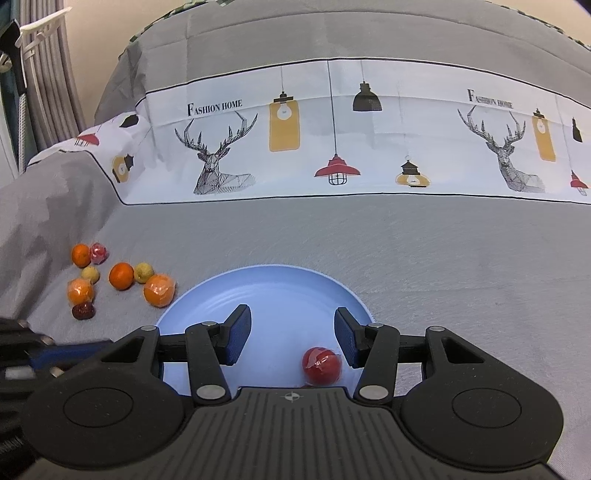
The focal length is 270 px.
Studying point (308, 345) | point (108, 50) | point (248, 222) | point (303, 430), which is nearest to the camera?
point (303, 430)

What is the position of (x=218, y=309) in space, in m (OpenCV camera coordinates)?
(-0.074, 0.063, 0.268)

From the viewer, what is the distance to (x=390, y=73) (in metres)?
0.457

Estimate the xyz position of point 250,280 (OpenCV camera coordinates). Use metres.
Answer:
(-0.043, 0.035, 0.284)

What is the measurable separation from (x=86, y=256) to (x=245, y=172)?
1.089ft

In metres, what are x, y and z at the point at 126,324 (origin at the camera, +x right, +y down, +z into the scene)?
(-0.188, 0.088, 0.267)

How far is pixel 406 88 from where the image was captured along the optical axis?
1.505 ft

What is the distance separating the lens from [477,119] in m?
0.442

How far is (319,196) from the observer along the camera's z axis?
44.2cm

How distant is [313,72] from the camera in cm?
48.4

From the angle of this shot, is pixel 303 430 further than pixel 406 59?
No

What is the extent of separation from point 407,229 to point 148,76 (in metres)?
0.646

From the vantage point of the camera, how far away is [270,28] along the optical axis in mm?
462

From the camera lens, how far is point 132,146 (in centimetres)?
51.6

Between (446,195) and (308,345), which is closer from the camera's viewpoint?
(308,345)

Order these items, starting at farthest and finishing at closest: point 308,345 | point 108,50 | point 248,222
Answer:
point 108,50 → point 248,222 → point 308,345

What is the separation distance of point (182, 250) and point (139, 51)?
0.574 metres

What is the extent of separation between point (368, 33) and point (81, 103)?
104.6 cm

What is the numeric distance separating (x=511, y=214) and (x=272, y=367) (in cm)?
42.8

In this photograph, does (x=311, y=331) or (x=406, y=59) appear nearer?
(x=311, y=331)

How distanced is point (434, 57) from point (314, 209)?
0.438 metres

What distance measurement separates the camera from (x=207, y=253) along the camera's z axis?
358 mm

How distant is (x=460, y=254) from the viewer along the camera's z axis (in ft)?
0.986
